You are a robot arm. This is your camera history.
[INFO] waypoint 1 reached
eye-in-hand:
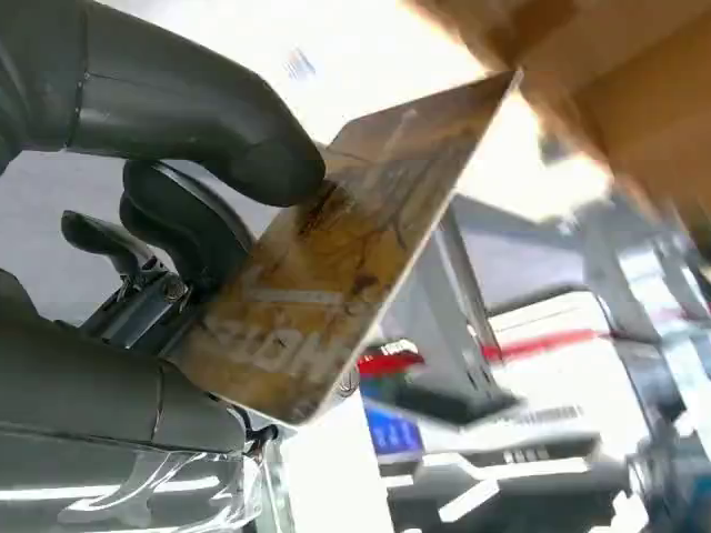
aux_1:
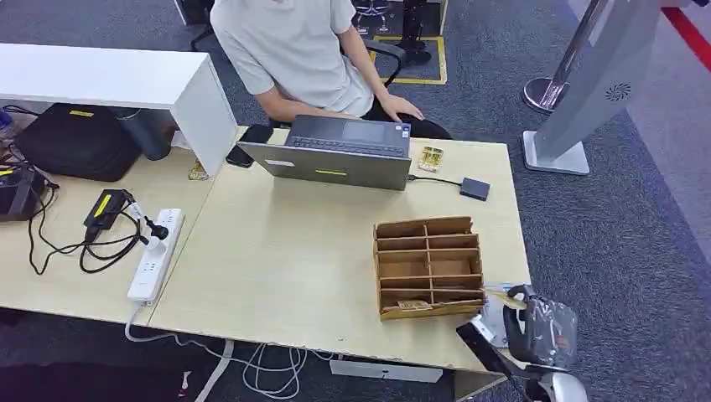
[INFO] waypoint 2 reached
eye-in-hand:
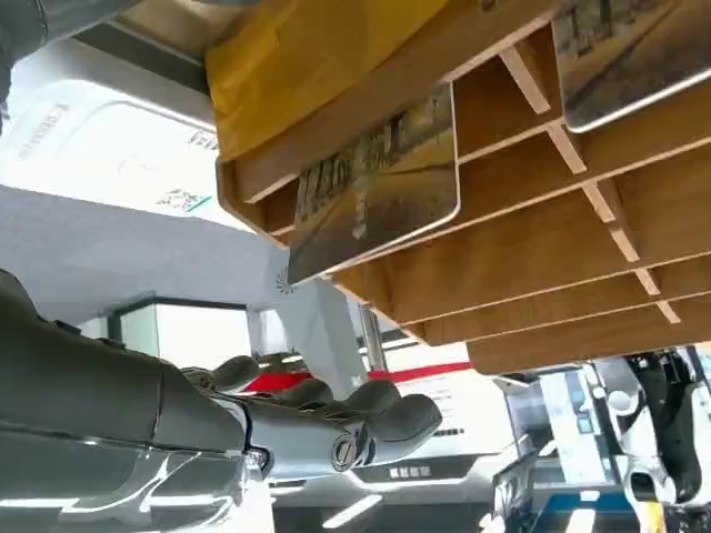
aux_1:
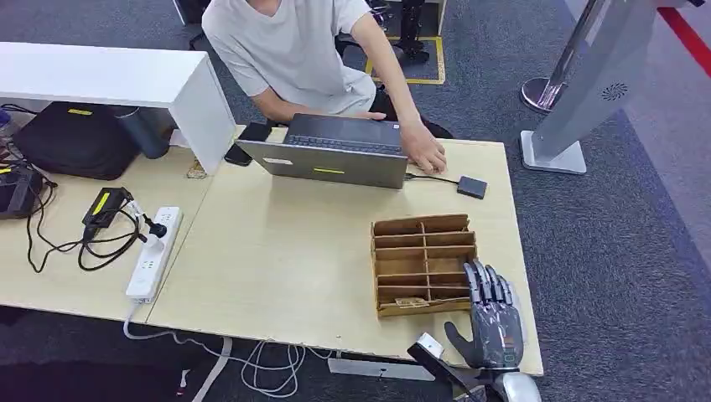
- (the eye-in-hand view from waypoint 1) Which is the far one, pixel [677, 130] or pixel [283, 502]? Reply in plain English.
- Pixel [283, 502], I'd say.
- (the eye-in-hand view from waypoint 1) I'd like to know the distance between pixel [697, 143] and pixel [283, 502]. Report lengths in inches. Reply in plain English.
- Around 128.5 inches.
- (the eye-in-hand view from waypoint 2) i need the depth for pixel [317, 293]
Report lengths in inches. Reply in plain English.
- 58.2 inches, roughly.
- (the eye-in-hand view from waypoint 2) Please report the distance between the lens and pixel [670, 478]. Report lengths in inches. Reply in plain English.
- Approximately 63.7 inches.
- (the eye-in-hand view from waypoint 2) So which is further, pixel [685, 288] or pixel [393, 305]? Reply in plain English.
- It would be pixel [393, 305].
